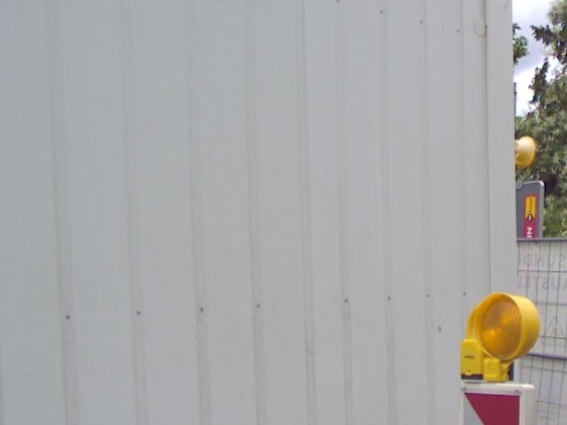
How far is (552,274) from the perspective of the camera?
6.05 metres

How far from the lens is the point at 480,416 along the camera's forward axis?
6.51m

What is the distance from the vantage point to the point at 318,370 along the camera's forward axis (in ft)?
10.5

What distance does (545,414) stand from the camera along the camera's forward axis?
5934 millimetres

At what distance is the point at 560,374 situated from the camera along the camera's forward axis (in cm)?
585

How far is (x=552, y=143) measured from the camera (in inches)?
612

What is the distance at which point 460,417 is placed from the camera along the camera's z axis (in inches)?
262
